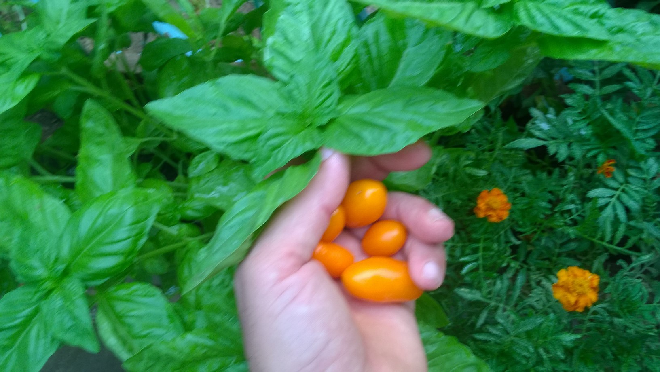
[request] Can you tell how far the orange cherry tomato at column 380, row 280 is from the camera? Answer in a sentence.
[reply] It's about 308 mm away.
[request] Say how much deeper point column 400, row 317 sits than the green basil leaf at column 241, row 120. Answer in a sentence.
[reply] My estimate is 70 mm.
[request] Report the depth value at point column 465, row 108. Answer in a sentence.
[reply] It's roughly 250 mm from the lens.
[request] Tell me the distance from the camera to point column 567, row 28. Tell me briefly.
[reply] Somewhere near 250 mm.
[request] How much distance separates the camera from point column 271, row 249? Answer in a sentence.
[reply] It's 279 mm away.
[request] Distance of the green basil leaf at column 241, row 120 relative to the orange cherry tomato at column 380, row 280? Tell me briefly.
[reply] Best guess: 116 mm.
